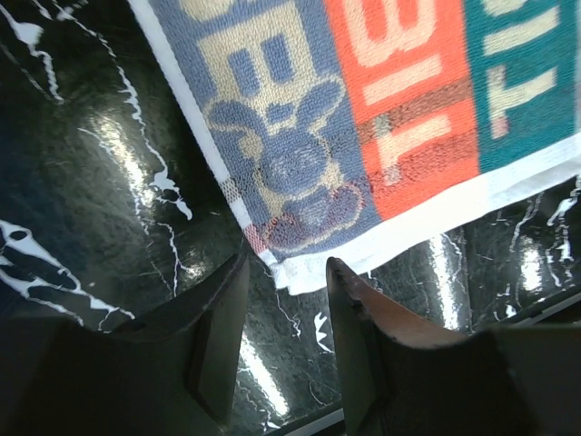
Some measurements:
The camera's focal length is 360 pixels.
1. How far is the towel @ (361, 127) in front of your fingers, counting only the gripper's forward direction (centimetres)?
5.6
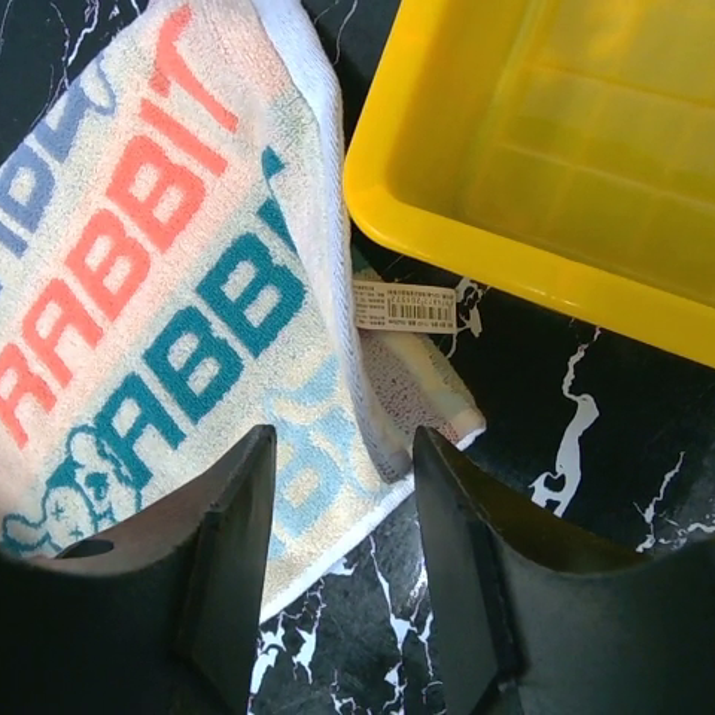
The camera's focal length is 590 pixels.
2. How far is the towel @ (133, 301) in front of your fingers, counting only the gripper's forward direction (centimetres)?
10.3
